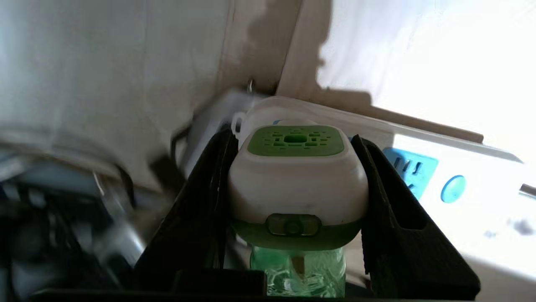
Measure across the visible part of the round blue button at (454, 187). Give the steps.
Real size ≈ 2.2 cm
Edge pixels: (442, 200), (465, 177)
Size in the image = sqrt((465 - 442)^2 + (200 - 177)^2) = 33 px
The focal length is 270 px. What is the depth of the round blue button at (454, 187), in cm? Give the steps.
Distance = focal length * real size / size in the image = 270 * 2.2 / 33 = 18.0 cm
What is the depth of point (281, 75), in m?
0.208
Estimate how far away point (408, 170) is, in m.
0.185
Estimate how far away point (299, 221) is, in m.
0.081
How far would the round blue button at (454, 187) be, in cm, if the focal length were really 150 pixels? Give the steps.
Distance = focal length * real size / size in the image = 150 * 2.2 / 33 = 10.0 cm
